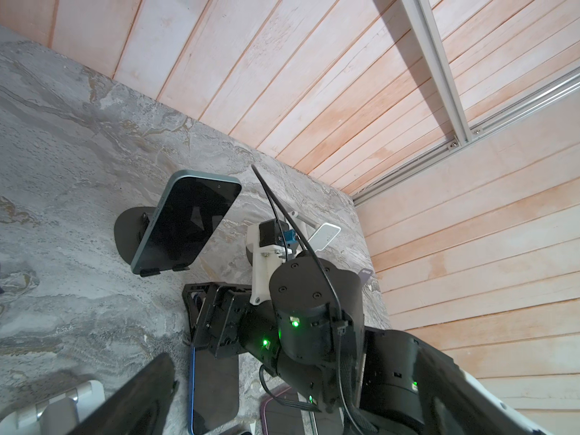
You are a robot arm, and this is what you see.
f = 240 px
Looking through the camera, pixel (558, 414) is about 0.535 m away.
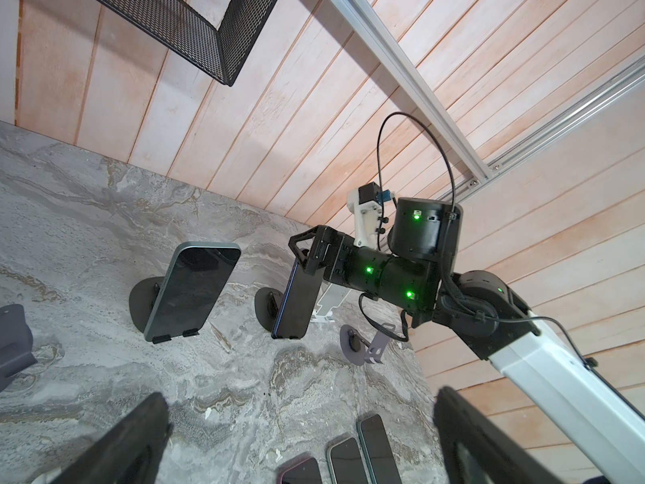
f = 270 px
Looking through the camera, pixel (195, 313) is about 0.320 m away.
